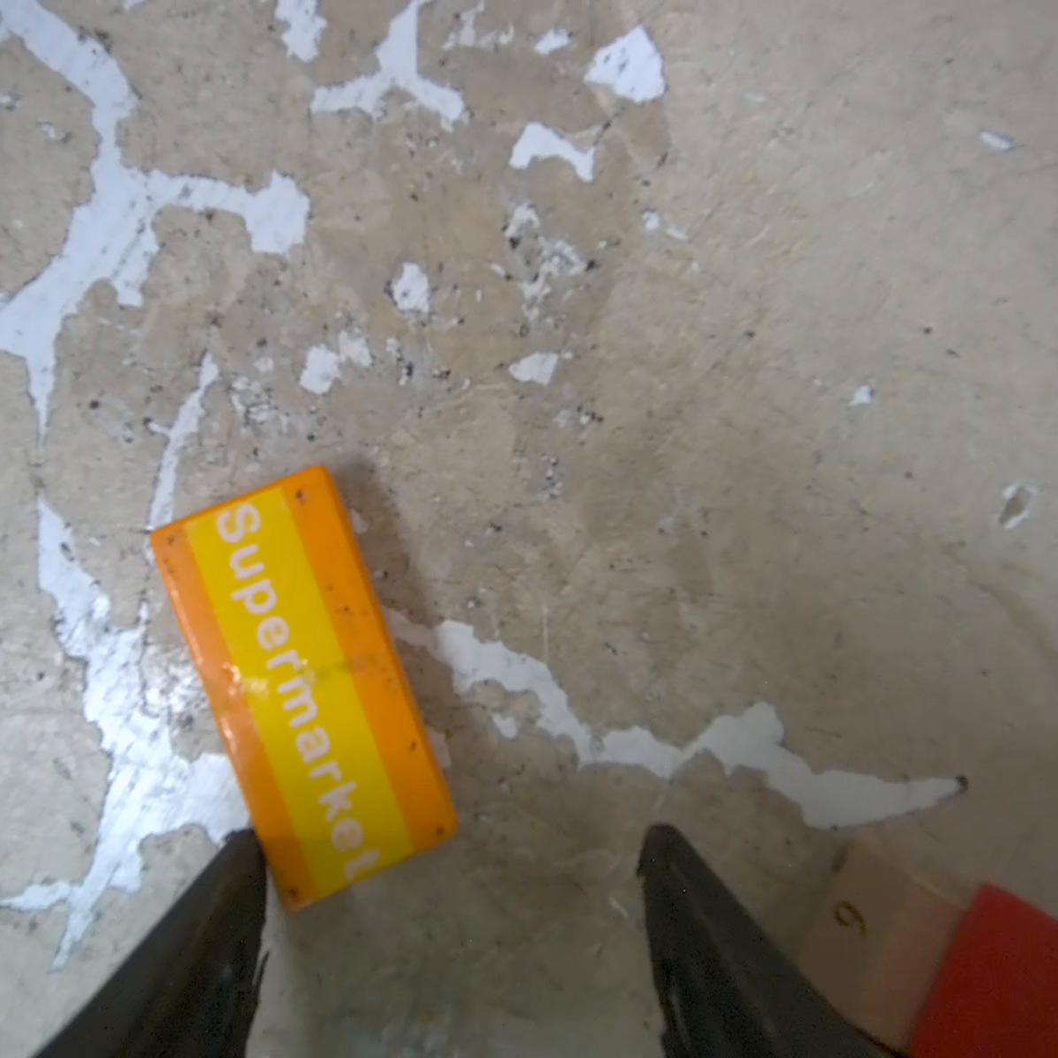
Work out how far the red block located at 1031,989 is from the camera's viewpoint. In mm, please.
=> 86 millimeters
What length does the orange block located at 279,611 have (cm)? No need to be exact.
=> 6 centimeters
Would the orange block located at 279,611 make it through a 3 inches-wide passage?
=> yes
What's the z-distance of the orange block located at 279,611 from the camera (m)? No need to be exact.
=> 0.09 meters
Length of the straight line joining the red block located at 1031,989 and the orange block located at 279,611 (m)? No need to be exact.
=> 0.12 meters
